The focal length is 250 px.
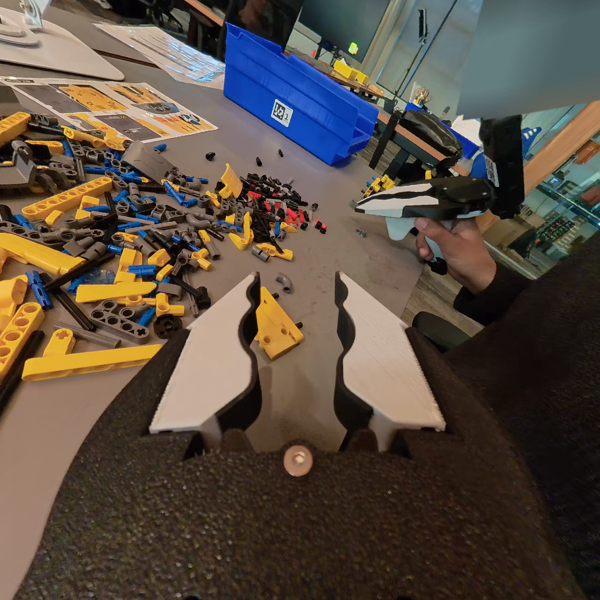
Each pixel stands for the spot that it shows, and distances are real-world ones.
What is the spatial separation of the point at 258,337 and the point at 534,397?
0.180m

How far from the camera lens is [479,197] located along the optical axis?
0.293 m

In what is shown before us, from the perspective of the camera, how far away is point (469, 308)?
0.379 metres

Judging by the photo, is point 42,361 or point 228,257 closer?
point 42,361

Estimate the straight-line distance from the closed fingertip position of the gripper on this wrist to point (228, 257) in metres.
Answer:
0.095

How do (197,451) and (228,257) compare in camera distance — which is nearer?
(197,451)

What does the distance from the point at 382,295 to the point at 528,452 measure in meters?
0.172

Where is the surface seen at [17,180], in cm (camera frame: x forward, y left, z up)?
(16.5, 18.6, 7.9)

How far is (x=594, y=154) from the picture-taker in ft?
13.422

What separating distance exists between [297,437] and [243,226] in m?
0.193

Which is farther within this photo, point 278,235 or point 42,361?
point 278,235

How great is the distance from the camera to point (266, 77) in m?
0.459

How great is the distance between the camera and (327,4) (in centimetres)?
451.8

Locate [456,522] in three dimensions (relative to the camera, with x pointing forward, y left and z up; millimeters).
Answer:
(44, -27, -39)

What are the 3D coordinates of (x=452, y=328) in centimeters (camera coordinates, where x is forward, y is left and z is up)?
(47.0, -28.5, -5.3)

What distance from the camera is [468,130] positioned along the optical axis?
6.887 feet

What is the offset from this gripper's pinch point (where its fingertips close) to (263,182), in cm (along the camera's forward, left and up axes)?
(17.4, 4.8, 13.8)

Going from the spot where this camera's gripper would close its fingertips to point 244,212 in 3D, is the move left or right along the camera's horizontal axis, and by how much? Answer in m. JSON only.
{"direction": "left", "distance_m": 0.056}

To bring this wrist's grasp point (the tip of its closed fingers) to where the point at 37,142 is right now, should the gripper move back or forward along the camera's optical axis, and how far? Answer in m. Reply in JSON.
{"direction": "forward", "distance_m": 0.049}

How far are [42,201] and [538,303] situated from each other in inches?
14.34

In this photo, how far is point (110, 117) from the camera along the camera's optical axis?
283 millimetres

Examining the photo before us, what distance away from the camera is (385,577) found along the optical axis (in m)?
0.038

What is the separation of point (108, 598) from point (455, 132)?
2598 millimetres

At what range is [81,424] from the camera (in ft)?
0.370

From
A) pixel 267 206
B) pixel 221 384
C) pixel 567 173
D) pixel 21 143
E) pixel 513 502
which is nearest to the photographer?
pixel 513 502

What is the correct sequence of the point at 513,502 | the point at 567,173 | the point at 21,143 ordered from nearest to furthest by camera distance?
the point at 513,502 < the point at 21,143 < the point at 567,173

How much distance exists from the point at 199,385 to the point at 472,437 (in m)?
0.071
